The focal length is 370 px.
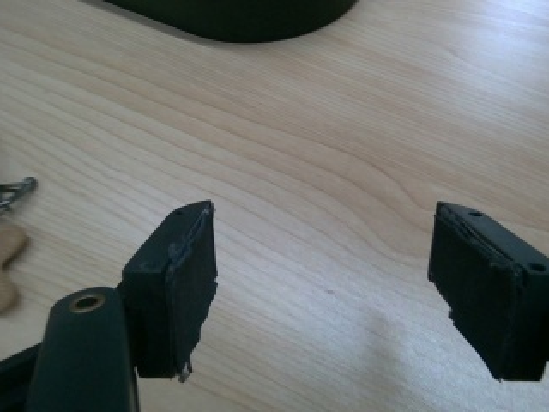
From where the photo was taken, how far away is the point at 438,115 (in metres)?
0.19

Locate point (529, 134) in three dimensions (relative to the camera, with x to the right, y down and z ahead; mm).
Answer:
(128, -36, 180)

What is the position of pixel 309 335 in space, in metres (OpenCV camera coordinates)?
(0.013, 0.049, 0.141)

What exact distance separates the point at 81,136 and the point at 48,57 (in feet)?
0.25

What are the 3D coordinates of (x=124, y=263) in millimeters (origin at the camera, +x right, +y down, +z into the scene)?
(-63, 24, 161)

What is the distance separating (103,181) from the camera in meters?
0.18

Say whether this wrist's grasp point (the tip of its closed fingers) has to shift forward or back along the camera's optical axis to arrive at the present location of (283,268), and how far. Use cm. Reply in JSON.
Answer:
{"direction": "forward", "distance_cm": 4.3}

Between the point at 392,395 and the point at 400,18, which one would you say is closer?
the point at 392,395

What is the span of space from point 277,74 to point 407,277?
0.13m

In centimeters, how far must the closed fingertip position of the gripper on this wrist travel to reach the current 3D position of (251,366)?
6.2

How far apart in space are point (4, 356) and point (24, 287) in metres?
0.03

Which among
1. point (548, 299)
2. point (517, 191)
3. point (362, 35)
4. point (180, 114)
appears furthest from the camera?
point (362, 35)

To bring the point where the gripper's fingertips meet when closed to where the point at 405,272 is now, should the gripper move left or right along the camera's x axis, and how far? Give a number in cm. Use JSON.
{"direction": "right", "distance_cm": 4.0}

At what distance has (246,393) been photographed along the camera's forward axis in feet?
0.43

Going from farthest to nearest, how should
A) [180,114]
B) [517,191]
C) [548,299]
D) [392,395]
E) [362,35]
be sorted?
[362,35]
[180,114]
[517,191]
[392,395]
[548,299]

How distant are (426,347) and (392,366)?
0.01m

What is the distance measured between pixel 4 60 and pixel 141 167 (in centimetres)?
13.3

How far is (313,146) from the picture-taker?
185 mm

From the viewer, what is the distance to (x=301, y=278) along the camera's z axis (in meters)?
0.15

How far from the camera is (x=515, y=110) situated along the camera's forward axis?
0.617 feet

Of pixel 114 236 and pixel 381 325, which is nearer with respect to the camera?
pixel 381 325

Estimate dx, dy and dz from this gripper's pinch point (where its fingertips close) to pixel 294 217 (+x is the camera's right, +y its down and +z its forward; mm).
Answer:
(-5, -1, 55)

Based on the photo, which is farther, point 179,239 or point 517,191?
point 517,191

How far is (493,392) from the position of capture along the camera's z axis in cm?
12.6

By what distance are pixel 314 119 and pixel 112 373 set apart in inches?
6.44

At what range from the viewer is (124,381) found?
0.05 m

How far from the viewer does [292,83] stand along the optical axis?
208 mm
